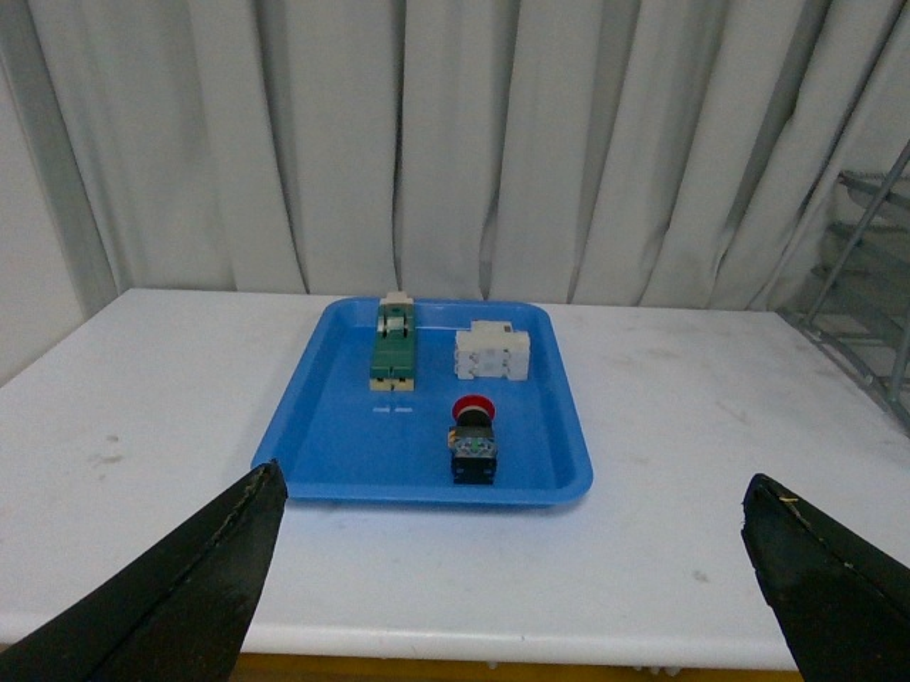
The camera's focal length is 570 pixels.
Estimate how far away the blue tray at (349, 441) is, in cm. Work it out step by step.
Real size ≈ 26.1 cm
Opposite edges: (282, 398), (573, 405)
Size in pixels = sqrt((573 - 282)^2 + (405 - 398)^2) = 291 px
Depth = focal length * real size / size in pixels = 570 * 26.1 / 291 = 51.1 cm
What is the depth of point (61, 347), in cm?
63.2
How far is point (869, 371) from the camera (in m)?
0.615
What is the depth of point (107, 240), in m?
0.719
